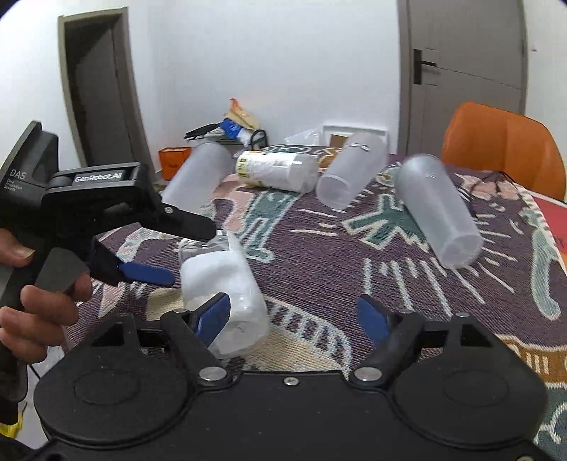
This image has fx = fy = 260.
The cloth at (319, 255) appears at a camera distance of 29.4 centimetres.
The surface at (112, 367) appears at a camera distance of 5.0 centimetres.
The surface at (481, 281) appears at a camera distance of 23.0 centimetres.
